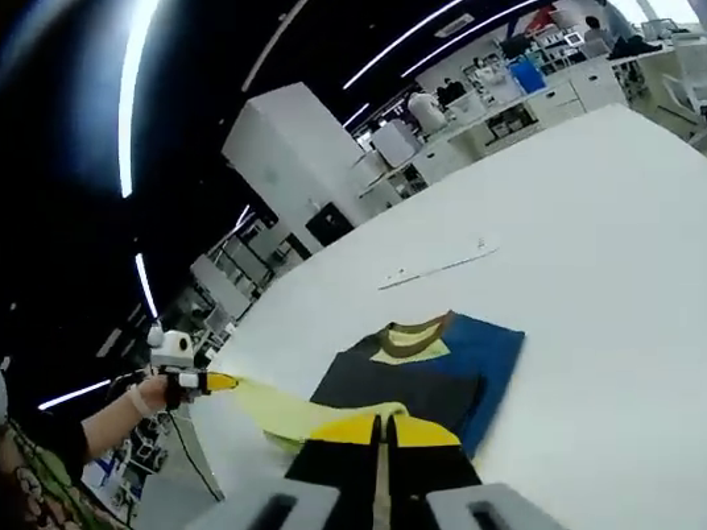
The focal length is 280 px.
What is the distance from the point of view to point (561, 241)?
31.2cm

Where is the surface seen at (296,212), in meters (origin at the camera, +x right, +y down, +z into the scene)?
(-0.706, -0.639, 3.323)

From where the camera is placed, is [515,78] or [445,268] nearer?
[445,268]

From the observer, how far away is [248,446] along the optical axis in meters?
0.470

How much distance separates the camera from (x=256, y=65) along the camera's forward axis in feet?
7.617

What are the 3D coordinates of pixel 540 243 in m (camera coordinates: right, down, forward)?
(0.275, -0.037, 0.346)

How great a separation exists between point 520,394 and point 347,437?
20.8 cm

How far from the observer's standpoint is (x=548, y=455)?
0.456 feet

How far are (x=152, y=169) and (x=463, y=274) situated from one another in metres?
3.680

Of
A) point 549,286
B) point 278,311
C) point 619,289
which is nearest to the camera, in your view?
point 619,289

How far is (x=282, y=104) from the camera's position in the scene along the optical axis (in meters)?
2.845

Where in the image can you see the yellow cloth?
(286,414)

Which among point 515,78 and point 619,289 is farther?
point 515,78

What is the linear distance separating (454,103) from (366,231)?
1.479m

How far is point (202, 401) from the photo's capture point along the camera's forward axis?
3.353ft

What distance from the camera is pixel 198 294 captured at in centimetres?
548.8

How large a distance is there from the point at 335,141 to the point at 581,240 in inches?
129.31

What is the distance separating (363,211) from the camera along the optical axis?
10.044ft
